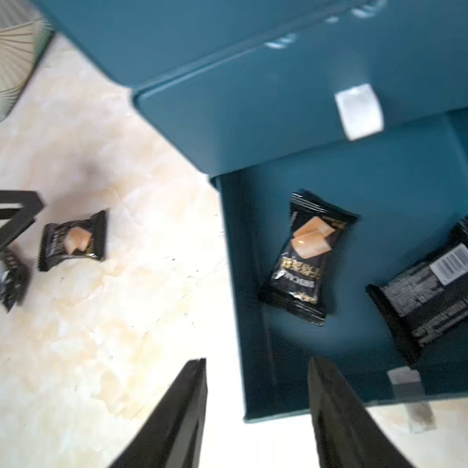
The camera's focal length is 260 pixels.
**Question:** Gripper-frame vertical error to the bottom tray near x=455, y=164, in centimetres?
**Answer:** Up 4.0 centimeters.

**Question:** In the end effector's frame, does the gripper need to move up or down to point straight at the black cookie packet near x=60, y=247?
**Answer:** Down.

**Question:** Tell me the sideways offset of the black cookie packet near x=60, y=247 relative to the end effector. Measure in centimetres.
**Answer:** Left 21.3 centimeters.

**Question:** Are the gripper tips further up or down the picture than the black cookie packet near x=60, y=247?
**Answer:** Down.

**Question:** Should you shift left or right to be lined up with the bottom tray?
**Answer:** Right.

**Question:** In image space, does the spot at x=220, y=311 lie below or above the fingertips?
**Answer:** Above.

